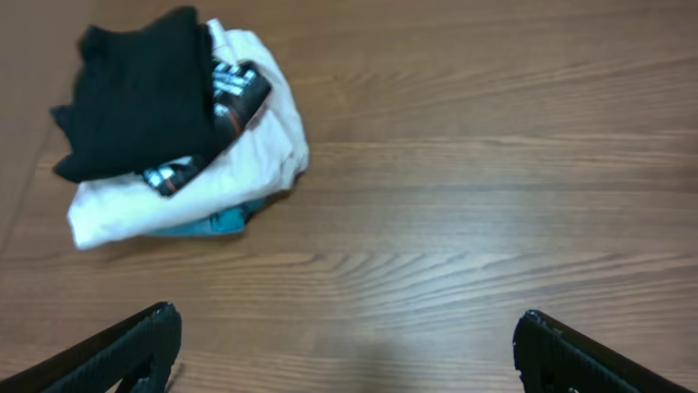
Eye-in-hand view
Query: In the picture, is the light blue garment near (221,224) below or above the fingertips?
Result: above
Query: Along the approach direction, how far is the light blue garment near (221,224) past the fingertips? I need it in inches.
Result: 11.8 in
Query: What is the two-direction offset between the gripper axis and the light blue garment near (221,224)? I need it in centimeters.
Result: left: 15.5 cm, down: 14.5 cm
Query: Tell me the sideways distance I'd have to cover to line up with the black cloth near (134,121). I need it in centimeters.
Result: left: 21.8 cm
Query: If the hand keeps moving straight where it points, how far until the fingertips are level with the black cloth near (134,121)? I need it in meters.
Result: 0.281 m
